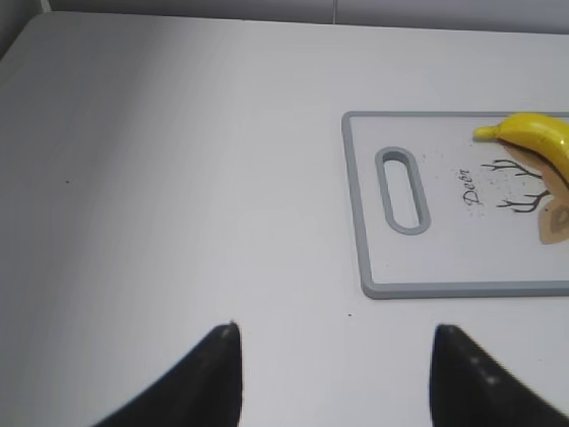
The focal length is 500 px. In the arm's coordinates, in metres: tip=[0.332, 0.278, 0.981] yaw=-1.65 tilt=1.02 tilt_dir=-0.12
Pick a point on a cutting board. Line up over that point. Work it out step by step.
Cutting board: at (358, 202)
Where the gripper would land: below the picture
Error right in the picture ≈ 0.041 m
Error up in the picture ≈ 0.250 m
Picture right, in the arm's axes = (cos(yaw), sin(yaw)) = (cos(-1.65), sin(-1.65)) = (-0.079, -0.997)
Picture up, in the arm's axes = (-sin(yaw), cos(yaw)) = (0.997, -0.079)
Move = error right * picture right + error up * picture up = 0.041 * (-0.079, -0.997) + 0.250 * (0.997, -0.079) = (0.246, -0.061) m
Goal = tip + move = (0.332, 0.278) + (0.246, -0.061) = (0.578, 0.217) m
Length of the move = sqrt(0.246^2 + (-0.061)^2) = 0.253 m
Lined up to begin with (within 0.02 m)? 0.253 >= 0.02, so no
